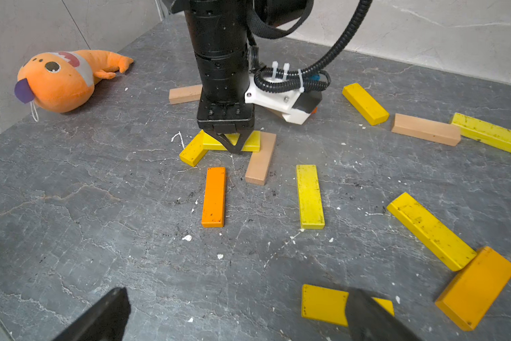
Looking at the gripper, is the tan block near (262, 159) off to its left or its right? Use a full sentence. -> Compared with the jaws, the tan block near (262, 159) is off to the right.
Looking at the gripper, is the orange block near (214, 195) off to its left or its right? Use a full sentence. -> Compared with the jaws, the orange block near (214, 195) is off to the left.
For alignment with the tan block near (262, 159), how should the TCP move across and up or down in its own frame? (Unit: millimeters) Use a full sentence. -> To line the gripper up with the tan block near (262, 159) in its own frame, it should move 31 millimeters to the right and 57 millimeters down.
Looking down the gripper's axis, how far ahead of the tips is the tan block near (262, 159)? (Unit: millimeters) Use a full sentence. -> The fingertips would come level with the tan block near (262, 159) after a forward move of 260 millimeters.
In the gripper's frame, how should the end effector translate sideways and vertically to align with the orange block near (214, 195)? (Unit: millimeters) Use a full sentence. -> To center the orange block near (214, 195) on the tool axis, the gripper moves 40 millimeters to the left and 89 millimeters down.
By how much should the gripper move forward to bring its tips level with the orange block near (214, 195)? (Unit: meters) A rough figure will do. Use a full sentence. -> Counting only the direction the gripper points, the orange block near (214, 195) is ahead of the jaw tips by 0.21 meters.
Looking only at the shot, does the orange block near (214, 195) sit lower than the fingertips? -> No.
